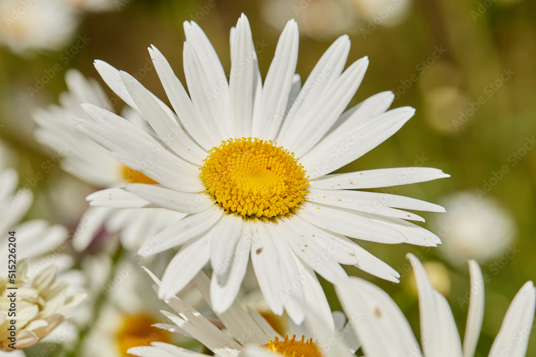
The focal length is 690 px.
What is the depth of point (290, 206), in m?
0.14
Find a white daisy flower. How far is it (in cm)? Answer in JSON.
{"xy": [260, 167], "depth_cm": 14.4}
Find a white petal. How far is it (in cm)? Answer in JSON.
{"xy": [378, 177], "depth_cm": 14.2}
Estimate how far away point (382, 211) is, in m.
0.13
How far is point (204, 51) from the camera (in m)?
0.14
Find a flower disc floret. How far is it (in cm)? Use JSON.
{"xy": [254, 178], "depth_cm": 14.3}
